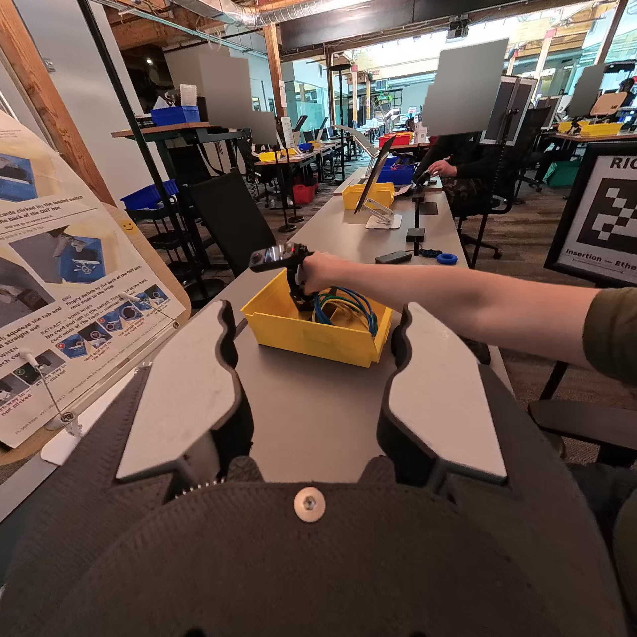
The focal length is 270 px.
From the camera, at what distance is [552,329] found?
1.051ft

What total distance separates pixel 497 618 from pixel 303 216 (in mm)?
4345

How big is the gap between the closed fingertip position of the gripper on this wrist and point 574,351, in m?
0.353

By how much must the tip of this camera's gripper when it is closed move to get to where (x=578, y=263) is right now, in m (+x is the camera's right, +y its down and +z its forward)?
(0.689, -0.137, 0.565)

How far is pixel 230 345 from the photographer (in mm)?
104

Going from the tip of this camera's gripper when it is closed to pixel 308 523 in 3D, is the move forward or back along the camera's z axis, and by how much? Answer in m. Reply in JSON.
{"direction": "back", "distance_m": 0.095}

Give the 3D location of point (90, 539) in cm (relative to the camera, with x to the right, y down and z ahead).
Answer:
(-4.2, 4.0, 4.9)

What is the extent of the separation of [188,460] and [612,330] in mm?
412

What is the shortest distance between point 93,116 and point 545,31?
762.6 centimetres

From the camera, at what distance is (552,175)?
3.933 meters

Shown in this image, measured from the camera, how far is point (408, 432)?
0.218 ft

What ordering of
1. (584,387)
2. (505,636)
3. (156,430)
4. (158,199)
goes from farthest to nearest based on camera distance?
(158,199)
(584,387)
(156,430)
(505,636)

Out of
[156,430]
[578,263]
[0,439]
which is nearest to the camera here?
[156,430]

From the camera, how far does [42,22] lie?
3.405m

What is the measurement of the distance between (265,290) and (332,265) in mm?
212

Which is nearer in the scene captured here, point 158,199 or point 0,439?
point 0,439

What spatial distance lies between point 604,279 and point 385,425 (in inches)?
36.94

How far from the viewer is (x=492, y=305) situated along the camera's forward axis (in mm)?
356

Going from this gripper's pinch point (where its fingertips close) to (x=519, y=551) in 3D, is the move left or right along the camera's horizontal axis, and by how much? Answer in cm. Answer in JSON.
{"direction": "right", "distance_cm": 3.6}

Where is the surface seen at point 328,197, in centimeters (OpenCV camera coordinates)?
(18.6, -223.2, 491.9)

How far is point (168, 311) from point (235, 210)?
0.862 metres

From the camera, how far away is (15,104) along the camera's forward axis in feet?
10.298

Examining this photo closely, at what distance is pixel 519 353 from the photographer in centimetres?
147.0

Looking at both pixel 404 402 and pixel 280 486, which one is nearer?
pixel 280 486

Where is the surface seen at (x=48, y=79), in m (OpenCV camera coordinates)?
(-2.055, -1.817, 2.035)

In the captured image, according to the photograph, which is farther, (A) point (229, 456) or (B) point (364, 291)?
(B) point (364, 291)

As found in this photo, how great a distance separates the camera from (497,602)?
1.54 inches
